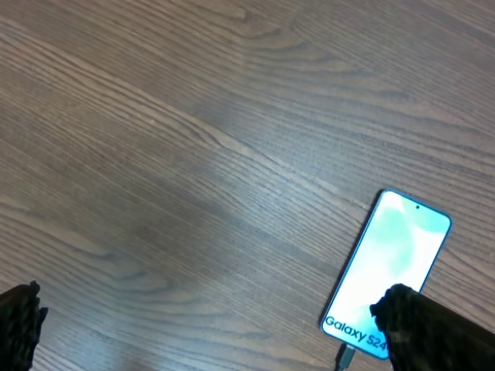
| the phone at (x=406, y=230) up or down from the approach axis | down |
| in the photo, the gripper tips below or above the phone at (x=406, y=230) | below |
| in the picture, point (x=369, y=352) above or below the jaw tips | below |
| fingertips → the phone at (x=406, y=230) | 31.3 cm |
